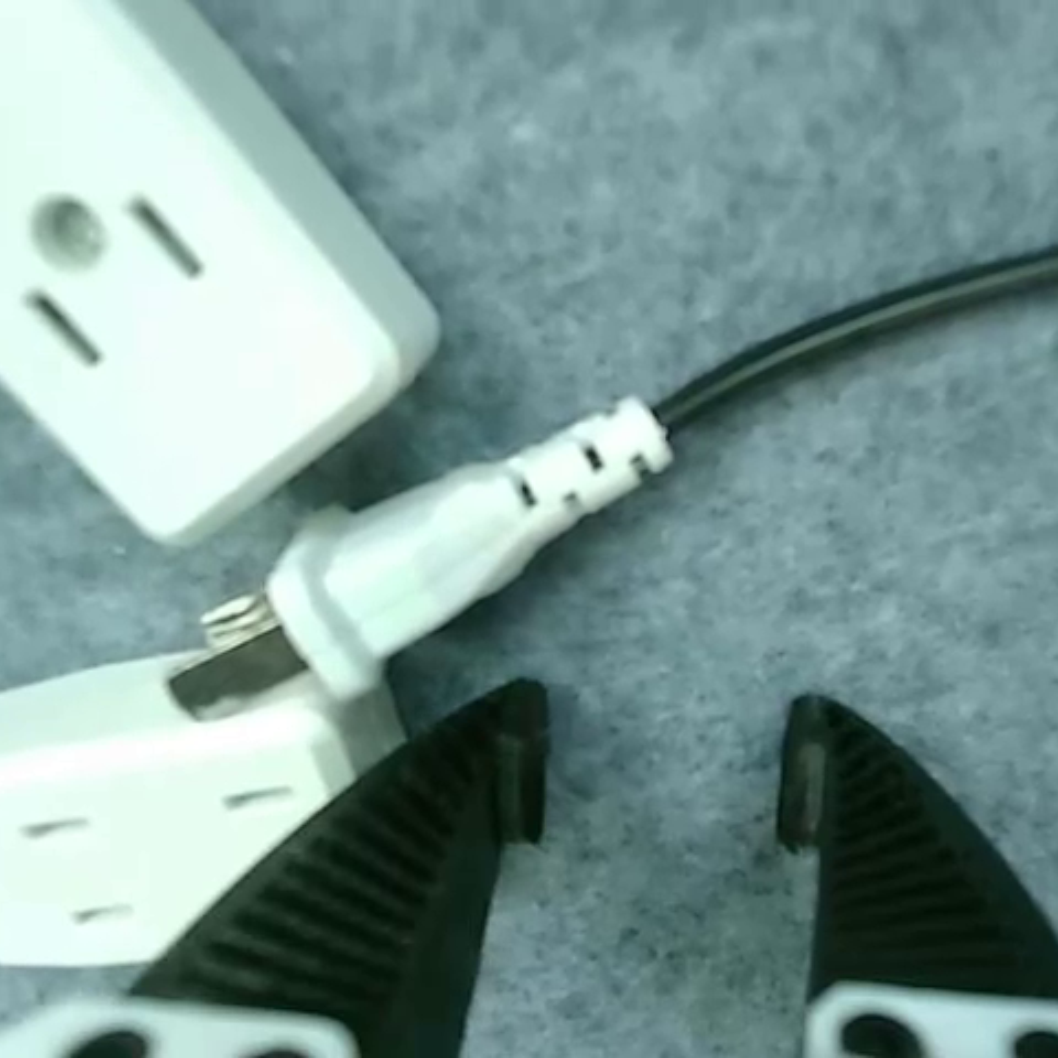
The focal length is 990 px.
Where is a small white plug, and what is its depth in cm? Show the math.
Pixel: (366, 583)
Edges: (199, 711), (590, 416)
Size in pixels = sqrt((590 - 199)**2 + (711 - 416)**2) = 490 px
Actual size ~ 4.6 cm
Depth = focal length * actual size / size in pixels = 990 * 4.6 / 490 = 9.3 cm
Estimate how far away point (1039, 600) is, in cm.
11.3
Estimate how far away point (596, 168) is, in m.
0.094
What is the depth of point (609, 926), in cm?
13.3
